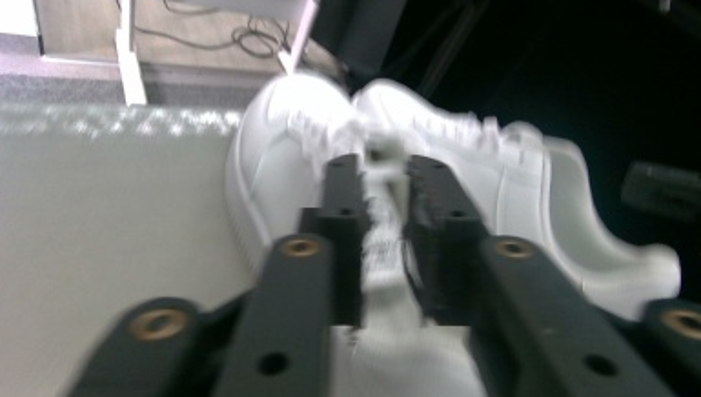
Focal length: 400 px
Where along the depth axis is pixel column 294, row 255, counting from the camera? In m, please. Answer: 0.07 m.
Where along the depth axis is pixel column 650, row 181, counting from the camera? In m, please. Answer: 0.27 m.
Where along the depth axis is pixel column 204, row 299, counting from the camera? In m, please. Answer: 0.21 m.
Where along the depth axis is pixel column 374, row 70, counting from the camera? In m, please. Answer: 1.72 m.
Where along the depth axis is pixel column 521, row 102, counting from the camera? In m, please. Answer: 1.42 m.
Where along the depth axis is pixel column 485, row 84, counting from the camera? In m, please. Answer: 1.51 m.
